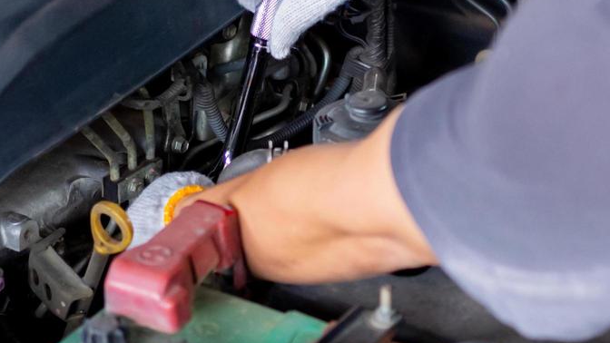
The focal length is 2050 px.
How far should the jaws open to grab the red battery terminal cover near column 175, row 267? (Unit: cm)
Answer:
3.9 centimetres
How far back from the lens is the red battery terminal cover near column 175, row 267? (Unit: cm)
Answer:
93.1 centimetres
